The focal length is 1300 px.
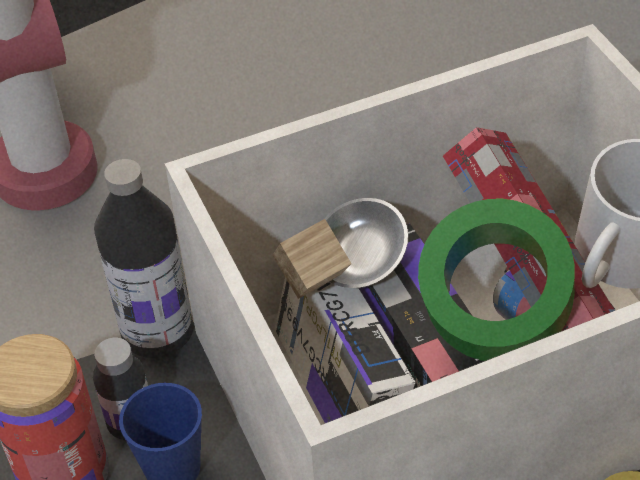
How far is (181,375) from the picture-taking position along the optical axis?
3.880 feet

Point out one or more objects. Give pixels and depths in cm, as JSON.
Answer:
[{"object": "bowl", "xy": [368, 240], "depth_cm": 112.5}, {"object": "cup", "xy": [162, 427], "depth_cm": 111.1}]

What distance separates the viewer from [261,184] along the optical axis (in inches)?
43.19

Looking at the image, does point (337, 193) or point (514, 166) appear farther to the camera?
point (337, 193)

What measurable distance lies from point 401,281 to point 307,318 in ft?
0.289

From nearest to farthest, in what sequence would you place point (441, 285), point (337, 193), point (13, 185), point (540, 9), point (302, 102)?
point (441, 285)
point (337, 193)
point (13, 185)
point (302, 102)
point (540, 9)

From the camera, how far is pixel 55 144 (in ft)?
4.298

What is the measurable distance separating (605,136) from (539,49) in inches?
4.16

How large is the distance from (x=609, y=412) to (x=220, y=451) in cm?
33.6

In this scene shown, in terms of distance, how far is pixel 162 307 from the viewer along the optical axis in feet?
3.776

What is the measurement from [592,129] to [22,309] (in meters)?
0.562

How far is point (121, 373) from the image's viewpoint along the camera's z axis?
1080 mm

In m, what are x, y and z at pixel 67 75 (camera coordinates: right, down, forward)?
(-0.287, -0.187, 1.480)

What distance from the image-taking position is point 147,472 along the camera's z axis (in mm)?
1079

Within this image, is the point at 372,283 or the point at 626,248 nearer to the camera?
the point at 626,248

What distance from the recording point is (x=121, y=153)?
4.555 ft

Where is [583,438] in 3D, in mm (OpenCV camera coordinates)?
(205, 155, 1014)

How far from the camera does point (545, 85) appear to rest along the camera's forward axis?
1.160 meters
